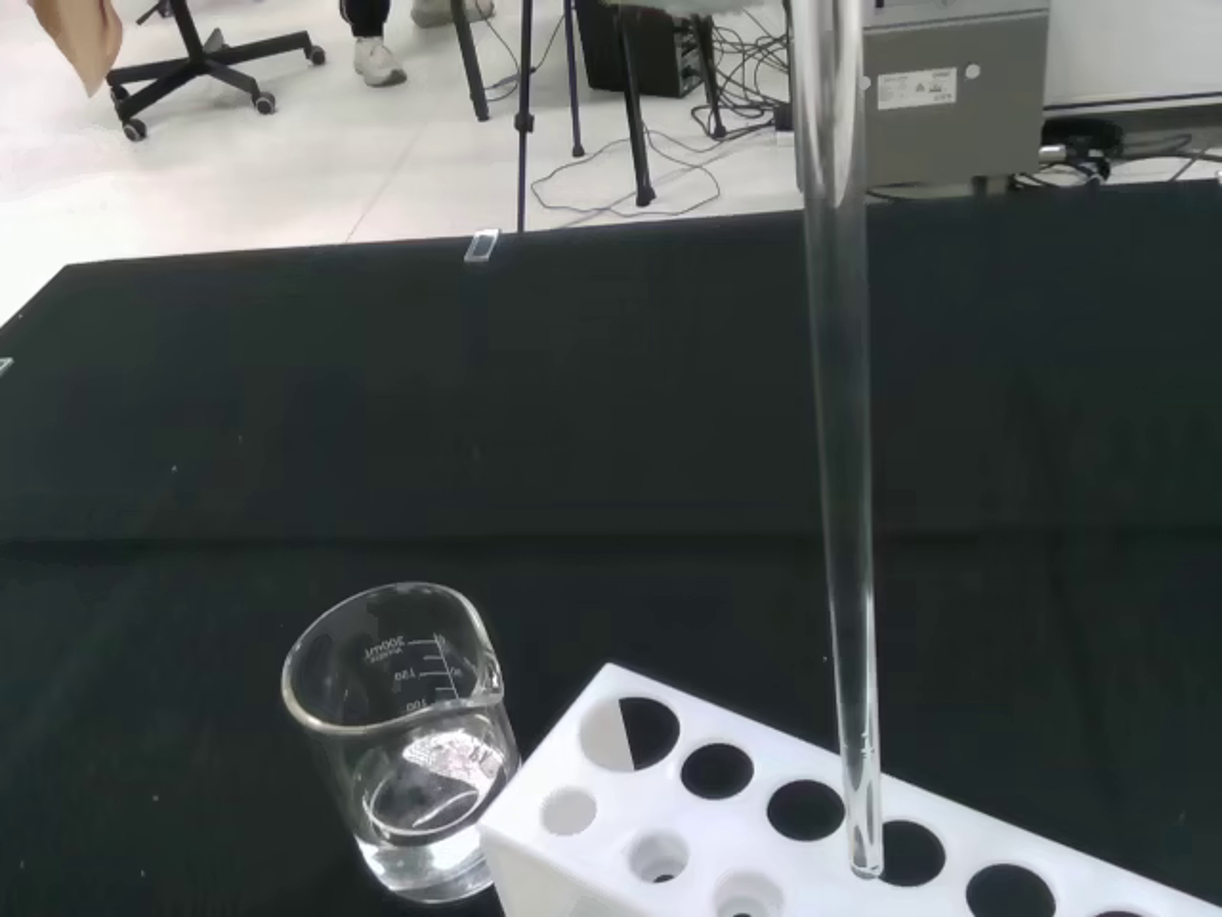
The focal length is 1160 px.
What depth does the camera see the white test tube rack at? Roughly 34.3 centimetres
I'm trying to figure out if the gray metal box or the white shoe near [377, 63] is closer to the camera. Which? The gray metal box
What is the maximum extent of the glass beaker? Roughly 11.1 centimetres
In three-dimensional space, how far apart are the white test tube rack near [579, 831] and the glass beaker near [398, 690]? Roughly 12.5 centimetres
